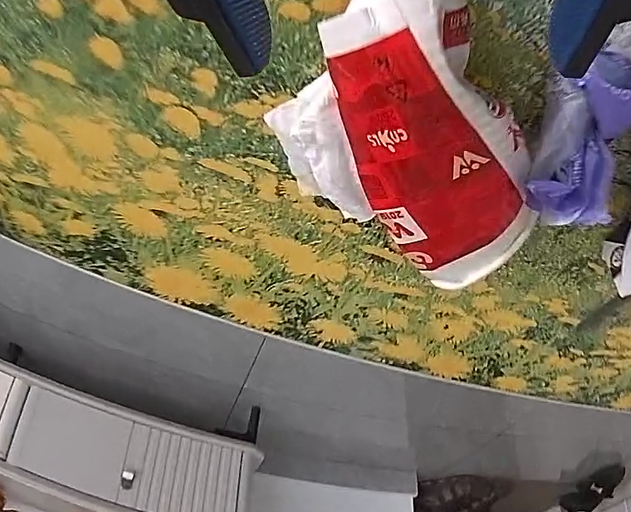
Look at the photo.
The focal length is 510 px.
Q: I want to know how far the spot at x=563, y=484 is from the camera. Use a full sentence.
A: The scene depth at the spot at x=563, y=484 is 1.89 meters.
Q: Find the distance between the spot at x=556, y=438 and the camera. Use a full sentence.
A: In camera coordinates, the spot at x=556, y=438 has a depth of 1.50 meters.
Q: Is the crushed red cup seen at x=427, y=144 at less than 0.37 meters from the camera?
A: Yes.
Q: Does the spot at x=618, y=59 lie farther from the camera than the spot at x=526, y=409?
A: No.
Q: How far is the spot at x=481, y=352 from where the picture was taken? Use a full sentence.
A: Looking through the camera, the spot at x=481, y=352 is about 0.31 meters away.
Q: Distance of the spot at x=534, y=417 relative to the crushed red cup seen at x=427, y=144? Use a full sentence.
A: The distance from the crushed red cup seen at x=427, y=144 to the spot at x=534, y=417 is 1.46 meters.
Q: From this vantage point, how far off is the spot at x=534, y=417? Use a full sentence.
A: The distance between the lens and the spot at x=534, y=417 is 1.38 meters.
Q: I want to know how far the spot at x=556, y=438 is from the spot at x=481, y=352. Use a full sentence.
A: The spot at x=556, y=438 and the spot at x=481, y=352 are 1.48 meters apart.
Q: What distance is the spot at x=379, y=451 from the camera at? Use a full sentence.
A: The scene depth at the spot at x=379, y=451 is 1.56 meters.
